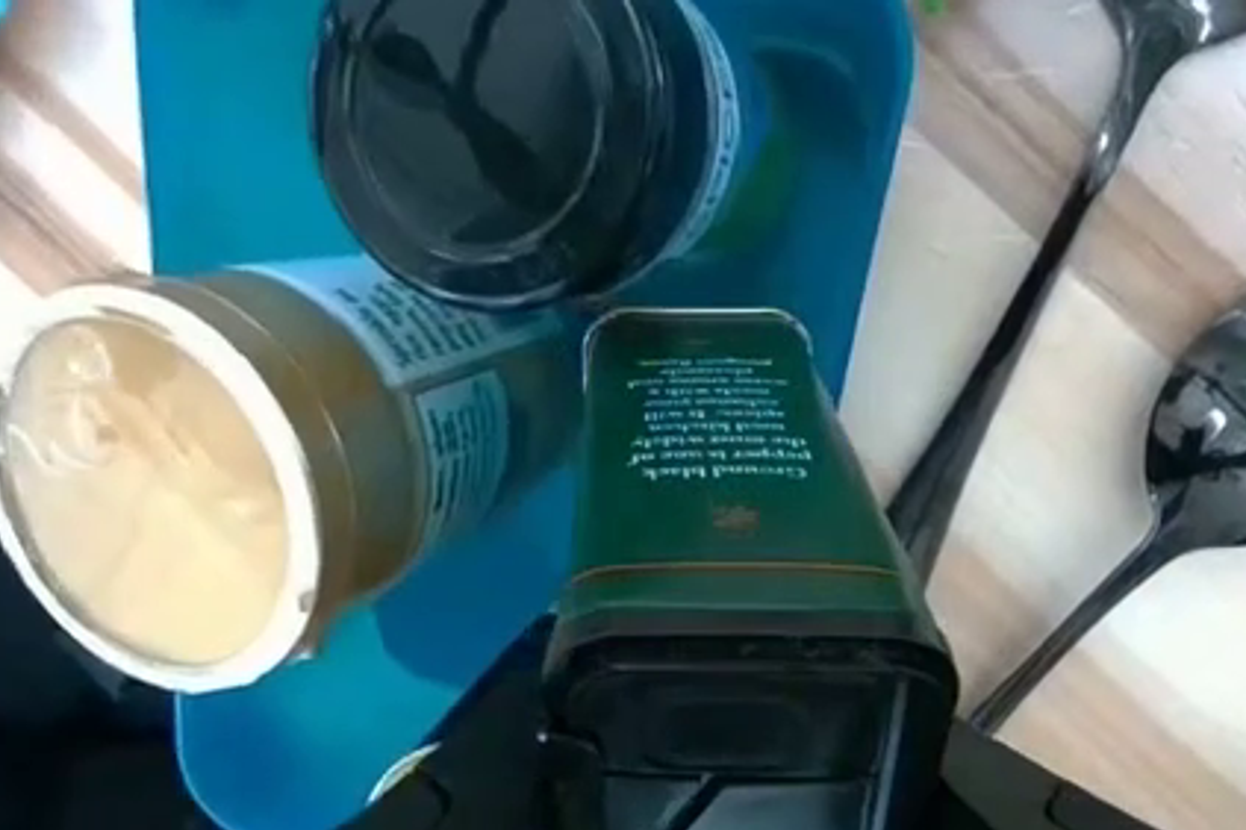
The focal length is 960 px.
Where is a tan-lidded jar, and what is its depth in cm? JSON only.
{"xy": [269, 422], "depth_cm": 12.0}
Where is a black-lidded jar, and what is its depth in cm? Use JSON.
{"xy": [537, 128], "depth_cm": 11.0}
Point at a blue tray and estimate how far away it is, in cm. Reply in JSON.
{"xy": [243, 89], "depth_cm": 17.2}
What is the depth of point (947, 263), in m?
0.195
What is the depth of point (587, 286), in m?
0.118
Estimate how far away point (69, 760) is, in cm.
65.3
